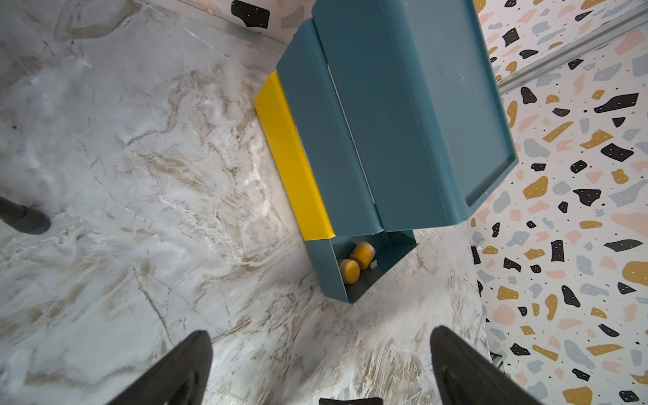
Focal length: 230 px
hand-cam up/down offset from the gripper axis to the yellow slab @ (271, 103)	up: 7.3 cm
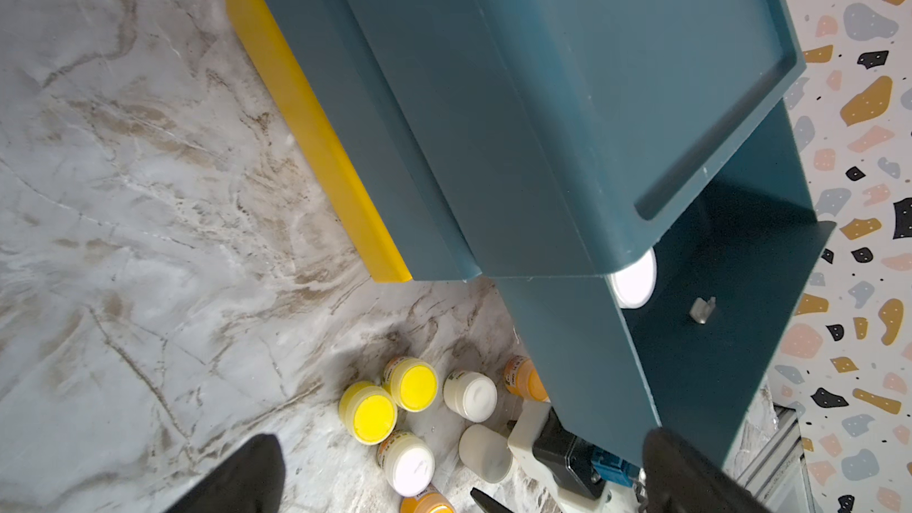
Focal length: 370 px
hand-cam up/down offset from the gripper axis to the yellow strip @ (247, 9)	up: 10.2 cm
